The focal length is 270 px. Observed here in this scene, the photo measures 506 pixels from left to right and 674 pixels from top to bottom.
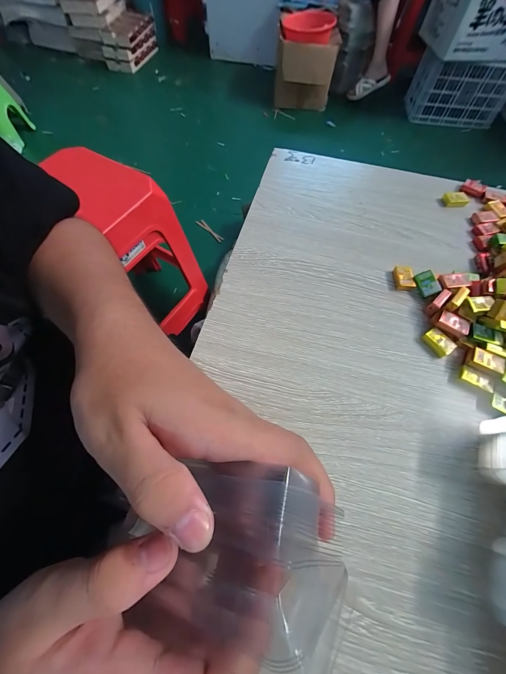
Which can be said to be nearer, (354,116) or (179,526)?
(179,526)

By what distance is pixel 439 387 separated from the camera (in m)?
0.242

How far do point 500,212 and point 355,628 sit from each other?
0.443 metres

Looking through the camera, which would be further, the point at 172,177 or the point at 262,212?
the point at 172,177

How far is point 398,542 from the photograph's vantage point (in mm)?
189

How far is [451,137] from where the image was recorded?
1.619m

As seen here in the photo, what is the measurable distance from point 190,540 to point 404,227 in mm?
375

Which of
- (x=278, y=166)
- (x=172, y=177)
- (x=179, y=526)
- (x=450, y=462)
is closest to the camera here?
(x=179, y=526)

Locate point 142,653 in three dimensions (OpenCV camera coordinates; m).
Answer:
(-0.042, 0.121, 0.103)

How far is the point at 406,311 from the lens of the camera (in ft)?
0.913

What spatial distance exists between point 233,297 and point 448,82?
199.7 cm

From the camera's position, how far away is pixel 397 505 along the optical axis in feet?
0.655

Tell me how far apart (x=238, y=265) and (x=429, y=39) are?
6.575ft

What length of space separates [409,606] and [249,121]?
2173 mm

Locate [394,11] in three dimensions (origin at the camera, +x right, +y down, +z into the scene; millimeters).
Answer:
(709, -1634, 1364)

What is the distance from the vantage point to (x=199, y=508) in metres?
0.103

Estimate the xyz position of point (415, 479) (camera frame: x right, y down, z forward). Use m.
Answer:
(0.124, 0.109, 0.207)

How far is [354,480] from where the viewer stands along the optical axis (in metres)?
0.206

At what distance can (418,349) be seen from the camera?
0.258m

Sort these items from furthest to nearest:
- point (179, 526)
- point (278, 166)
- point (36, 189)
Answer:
point (278, 166)
point (36, 189)
point (179, 526)

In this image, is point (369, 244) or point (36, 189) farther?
point (369, 244)

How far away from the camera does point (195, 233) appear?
1293 mm

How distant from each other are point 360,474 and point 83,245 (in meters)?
0.310
